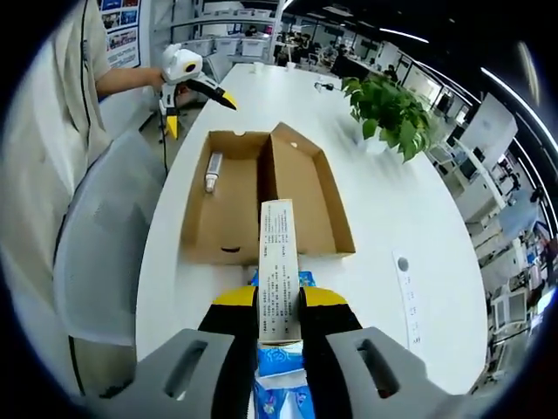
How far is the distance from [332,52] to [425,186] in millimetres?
5892

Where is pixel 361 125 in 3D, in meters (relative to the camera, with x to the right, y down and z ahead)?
(0.297, -0.295, 0.578)

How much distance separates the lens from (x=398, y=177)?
1.904 ft

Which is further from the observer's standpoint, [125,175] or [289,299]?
[125,175]

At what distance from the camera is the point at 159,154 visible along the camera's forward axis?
145.4 cm

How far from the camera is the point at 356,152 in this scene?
1.991ft

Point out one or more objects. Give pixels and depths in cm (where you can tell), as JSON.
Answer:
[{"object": "silver tube", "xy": [212, 170], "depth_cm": 39.8}, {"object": "round table port", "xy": [402, 263], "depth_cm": 37.5}, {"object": "grey chair", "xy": [105, 236]}, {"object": "potted green plant", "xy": [392, 113], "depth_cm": 43.6}, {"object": "soft blue packet", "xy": [281, 384]}, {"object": "narrow white printed carton", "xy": [279, 262], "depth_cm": 12.3}]

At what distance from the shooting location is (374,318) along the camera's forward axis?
29.1cm

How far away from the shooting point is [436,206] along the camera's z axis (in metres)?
0.541

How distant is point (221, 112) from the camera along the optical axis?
0.623 metres

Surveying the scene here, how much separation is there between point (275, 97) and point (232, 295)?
89.3 cm

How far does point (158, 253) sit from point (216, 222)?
0.464 feet

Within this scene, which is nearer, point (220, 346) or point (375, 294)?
point (220, 346)

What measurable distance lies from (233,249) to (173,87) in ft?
1.082

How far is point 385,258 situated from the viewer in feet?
1.237

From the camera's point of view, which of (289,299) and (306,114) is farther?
(306,114)

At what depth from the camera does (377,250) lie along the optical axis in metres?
0.386

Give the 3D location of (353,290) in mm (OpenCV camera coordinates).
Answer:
(149, 170, 324)
